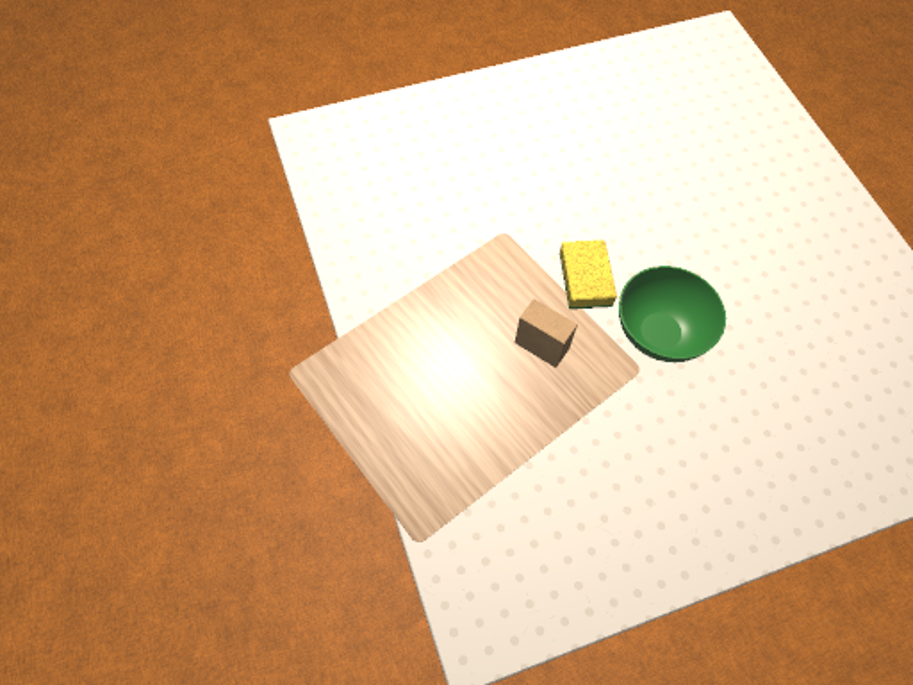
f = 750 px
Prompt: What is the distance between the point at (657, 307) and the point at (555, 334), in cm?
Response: around 21.0 centimeters

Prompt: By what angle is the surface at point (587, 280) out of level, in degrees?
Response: around 0 deg

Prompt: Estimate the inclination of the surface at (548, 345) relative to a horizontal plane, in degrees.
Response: around 89 deg

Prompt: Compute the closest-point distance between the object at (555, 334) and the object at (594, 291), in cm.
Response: around 6.2 centimeters

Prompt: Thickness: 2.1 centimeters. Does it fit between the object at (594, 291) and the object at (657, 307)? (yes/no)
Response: no

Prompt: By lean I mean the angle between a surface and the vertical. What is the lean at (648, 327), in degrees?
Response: around 88 deg

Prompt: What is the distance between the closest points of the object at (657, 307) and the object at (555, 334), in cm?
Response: around 6.9 centimeters

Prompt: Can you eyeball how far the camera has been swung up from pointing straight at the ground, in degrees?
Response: around 28 deg

